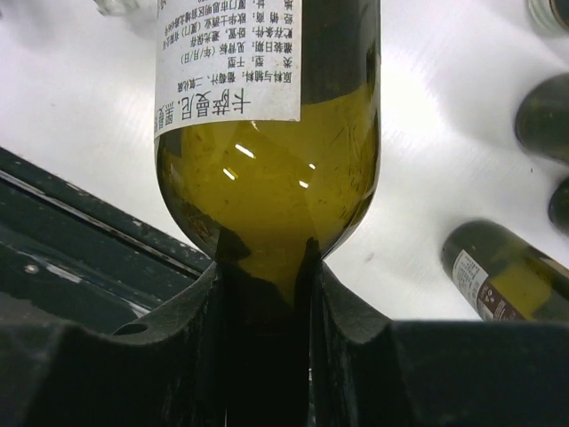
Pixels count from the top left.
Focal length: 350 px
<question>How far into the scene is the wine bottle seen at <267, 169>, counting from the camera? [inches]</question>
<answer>3.6 inches</answer>
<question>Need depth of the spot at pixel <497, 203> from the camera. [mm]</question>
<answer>350 millimeters</answer>
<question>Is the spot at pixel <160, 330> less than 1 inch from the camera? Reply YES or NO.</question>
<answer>NO</answer>
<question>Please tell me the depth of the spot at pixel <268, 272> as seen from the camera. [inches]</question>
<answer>4.2 inches</answer>
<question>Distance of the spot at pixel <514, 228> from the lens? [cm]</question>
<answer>36.0 centimeters</answer>
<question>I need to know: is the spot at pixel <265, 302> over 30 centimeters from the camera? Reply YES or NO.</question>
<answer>NO</answer>
